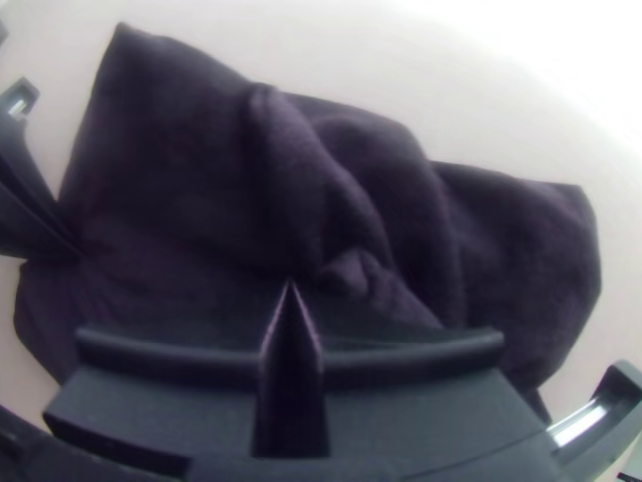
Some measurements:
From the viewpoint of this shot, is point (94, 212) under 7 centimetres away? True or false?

False.

